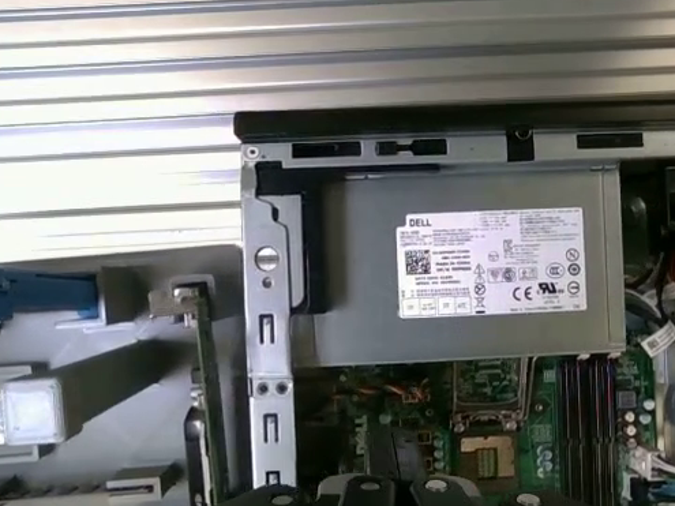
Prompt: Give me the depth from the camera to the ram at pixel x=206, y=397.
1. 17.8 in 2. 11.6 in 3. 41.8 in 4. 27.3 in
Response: 2

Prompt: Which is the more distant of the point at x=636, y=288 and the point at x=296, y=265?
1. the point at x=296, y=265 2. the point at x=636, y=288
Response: 2

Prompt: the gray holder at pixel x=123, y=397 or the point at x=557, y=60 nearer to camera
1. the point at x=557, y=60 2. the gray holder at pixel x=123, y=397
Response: 2

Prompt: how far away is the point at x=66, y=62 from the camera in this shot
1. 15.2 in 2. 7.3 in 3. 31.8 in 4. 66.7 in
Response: 1

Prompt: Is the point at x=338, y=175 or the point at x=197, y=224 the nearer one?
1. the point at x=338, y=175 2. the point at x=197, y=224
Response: 1

